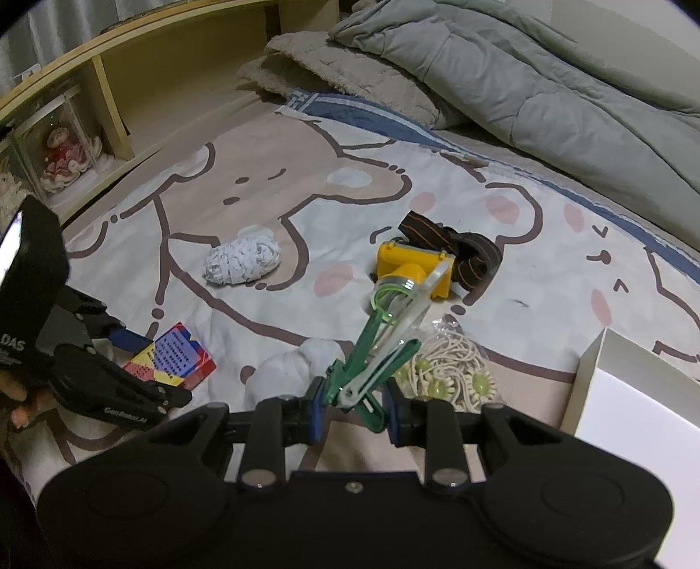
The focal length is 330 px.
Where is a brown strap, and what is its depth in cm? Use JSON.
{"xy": [473, 257], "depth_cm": 28.7}
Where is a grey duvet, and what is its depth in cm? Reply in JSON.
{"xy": [525, 88], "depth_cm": 45.8}
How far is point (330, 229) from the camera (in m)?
0.380
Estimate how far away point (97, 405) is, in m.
0.135
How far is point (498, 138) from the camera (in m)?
0.533
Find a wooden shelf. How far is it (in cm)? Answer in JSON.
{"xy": [131, 88], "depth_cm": 55.9}
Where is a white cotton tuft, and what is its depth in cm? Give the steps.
Position in the image: (293, 363)
Opposite edges: (244, 397), (342, 349)
Apparent size = √((342 - 244)² + (397 - 349)²) = 109 px
Actual size ≈ 8.1 cm
Distance from the camera = focal length · actual size / apparent size = 330 · 8.1 / 109 = 24.5 cm
